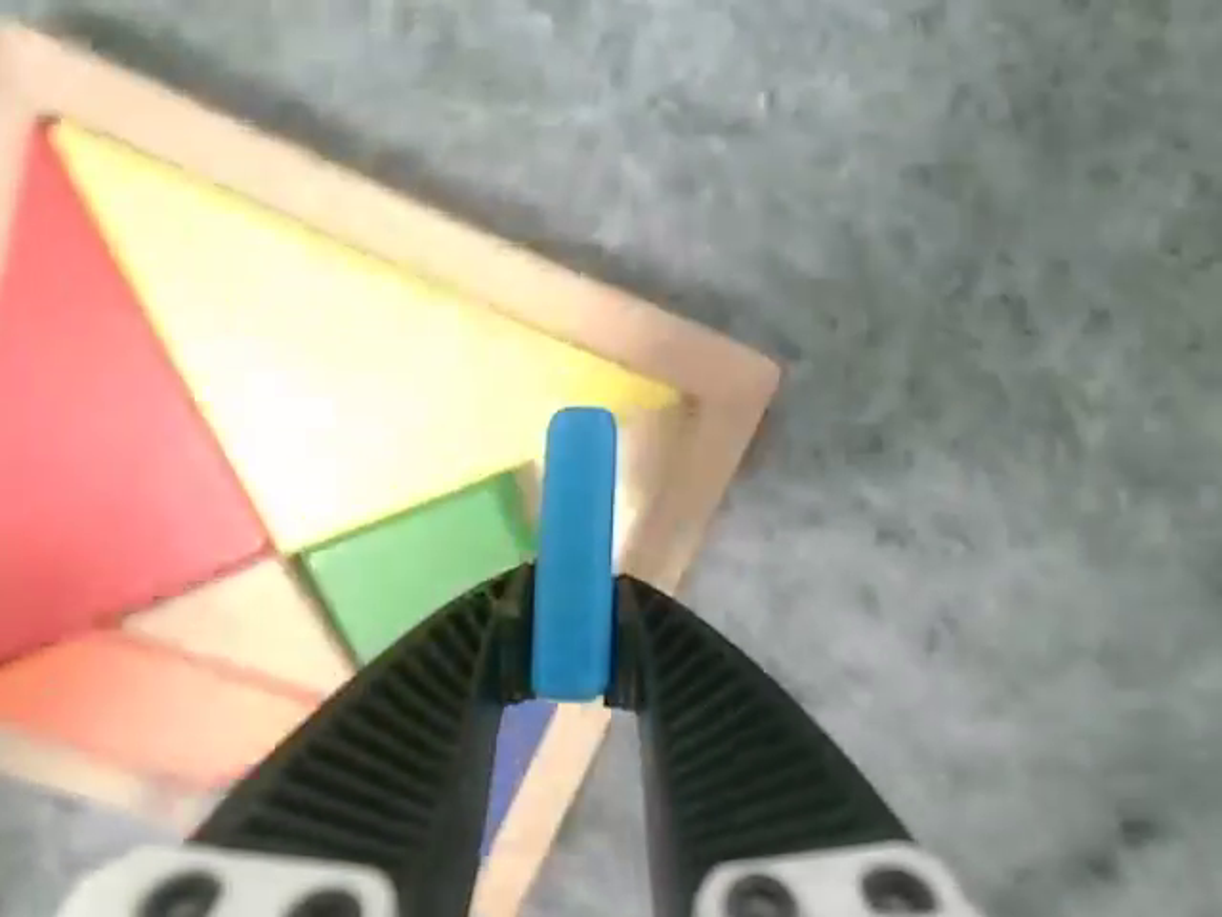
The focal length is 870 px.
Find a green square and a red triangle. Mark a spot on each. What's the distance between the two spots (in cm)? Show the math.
Green square: pixel (388, 574), depth ~ 14.1 cm
Red triangle: pixel (125, 507), depth ~ 13.7 cm
Difference across the image ~ 4.2 cm
Depth difference = 14.1 - 13.7 = 0.4 cm
Distance = sqrt(difference across the image**2 + depth difference**2) = sqrt(4.2**2 + 0.4**2) = 4.2 cm
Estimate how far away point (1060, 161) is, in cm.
12.9
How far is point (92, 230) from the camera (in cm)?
12.4
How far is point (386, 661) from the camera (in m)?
0.10
